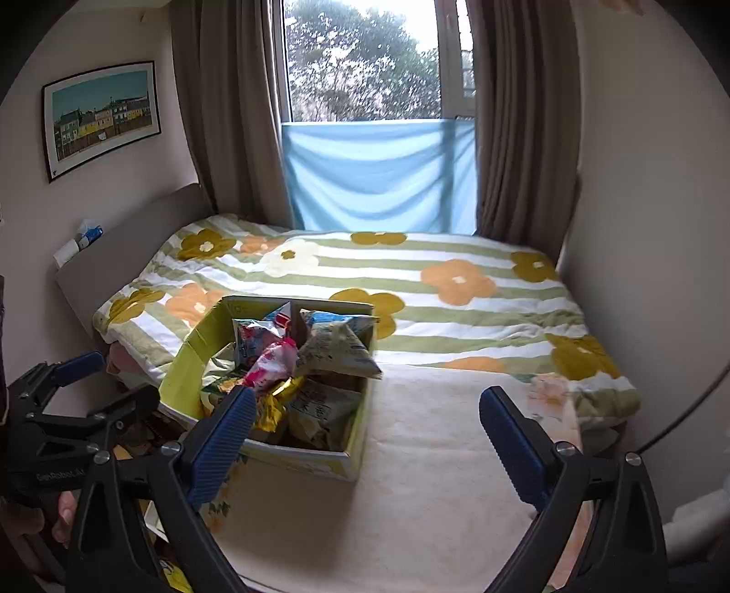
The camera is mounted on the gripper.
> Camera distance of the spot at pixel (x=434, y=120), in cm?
118.3 cm
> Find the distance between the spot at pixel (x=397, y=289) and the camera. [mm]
1017 mm
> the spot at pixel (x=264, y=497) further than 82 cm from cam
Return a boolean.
false
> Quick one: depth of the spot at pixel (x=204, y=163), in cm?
130.8 cm
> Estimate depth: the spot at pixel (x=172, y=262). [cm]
111.9 cm
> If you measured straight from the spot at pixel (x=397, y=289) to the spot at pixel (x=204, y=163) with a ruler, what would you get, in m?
1.386 m
